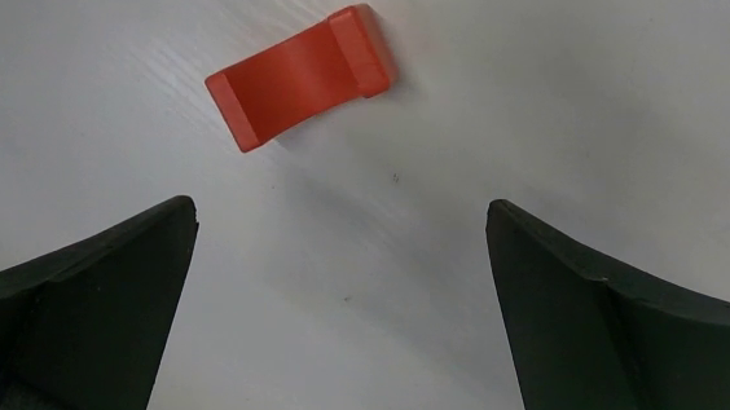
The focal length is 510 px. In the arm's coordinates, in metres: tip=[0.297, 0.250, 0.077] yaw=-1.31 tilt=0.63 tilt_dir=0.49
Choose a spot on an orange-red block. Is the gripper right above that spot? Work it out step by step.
Orange-red block: pixel (337, 62)
Going straight down, the gripper lands at: (368, 154)
Error right in the image ~ -0.009 m
Error up in the image ~ 0.037 m
Image right, in the arm's axes = (cos(yaw), sin(yaw)) = (cos(-1.31), sin(-1.31)) = (0.258, -0.966)
Image up, in the arm's axes = (-sin(yaw), cos(yaw)) = (0.966, 0.258)
Move = error right * image right + error up * image up = -0.009 * (0.258, -0.966) + 0.037 * (0.966, 0.258) = (0.033, 0.018) m
New position = tip + move = (0.297, 0.250) + (0.033, 0.018) = (0.330, 0.268) m
Length of the move = sqrt(0.033**2 + 0.018**2) = 0.038 m
Lined up (within 0.02 m)? 0.038 >= 0.02, so no
